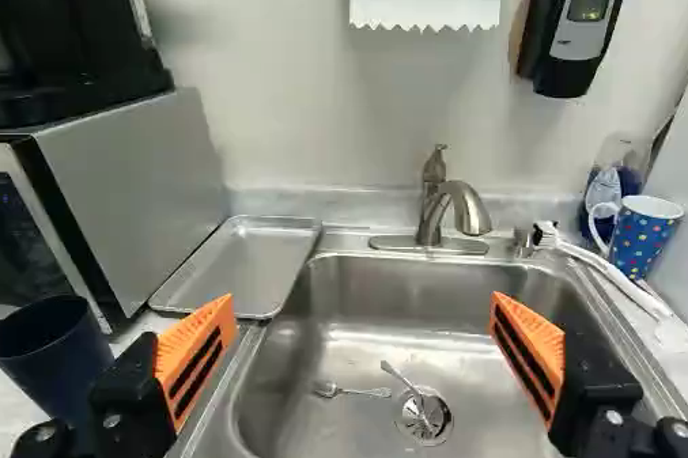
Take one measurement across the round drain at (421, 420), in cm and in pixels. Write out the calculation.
Real span ≈ 9.3 cm
Edge pixels: (411, 437), (437, 396)
Apparent span = √((437 − 411)² + (437 − 396)²) = 49 px
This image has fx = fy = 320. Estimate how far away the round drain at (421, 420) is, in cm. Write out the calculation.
Distance = focal length × real span ÷ apparent span = 320 × 9.3 ÷ 49 = 60.7 cm
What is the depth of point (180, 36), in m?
0.658
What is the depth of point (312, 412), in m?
0.613
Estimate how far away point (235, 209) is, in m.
0.821
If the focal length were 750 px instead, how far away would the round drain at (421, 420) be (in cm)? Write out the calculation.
Distance = focal length × real span ÷ apparent span = 750 × 9.3 ÷ 49 = 142.3 cm
